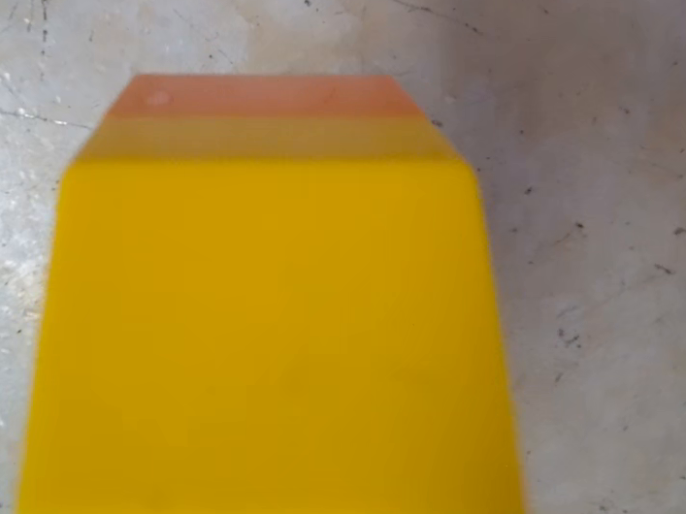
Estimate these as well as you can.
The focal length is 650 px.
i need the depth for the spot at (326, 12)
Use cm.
17.1
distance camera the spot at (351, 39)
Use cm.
17.6
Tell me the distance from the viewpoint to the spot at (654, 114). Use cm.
20.3
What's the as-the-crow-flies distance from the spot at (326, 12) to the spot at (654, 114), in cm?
10.3
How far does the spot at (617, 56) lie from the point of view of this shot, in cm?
19.3
